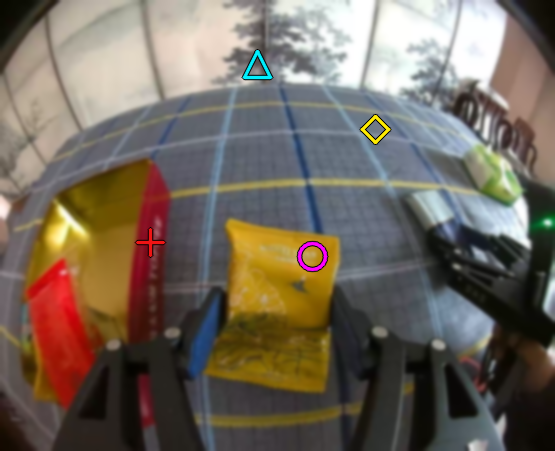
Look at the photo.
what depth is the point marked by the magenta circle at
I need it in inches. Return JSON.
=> {"estimate_in": 4.5}
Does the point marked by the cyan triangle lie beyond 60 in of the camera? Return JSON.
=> {"estimate": false}
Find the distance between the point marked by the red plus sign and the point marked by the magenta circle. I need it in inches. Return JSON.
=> {"estimate_in": 4.9}
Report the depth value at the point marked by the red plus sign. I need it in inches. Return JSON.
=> {"estimate_in": 5.8}
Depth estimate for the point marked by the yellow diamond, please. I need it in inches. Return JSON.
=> {"estimate_in": 12.1}
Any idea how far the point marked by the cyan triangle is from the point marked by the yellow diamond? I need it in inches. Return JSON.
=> {"estimate_in": 27.0}
